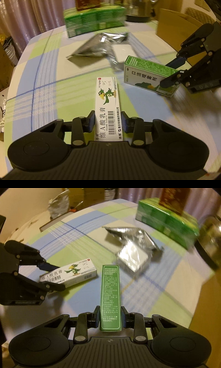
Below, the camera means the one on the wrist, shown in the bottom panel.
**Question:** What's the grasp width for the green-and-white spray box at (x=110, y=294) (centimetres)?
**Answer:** 2.3

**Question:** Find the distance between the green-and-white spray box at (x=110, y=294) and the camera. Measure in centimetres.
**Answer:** 12.5

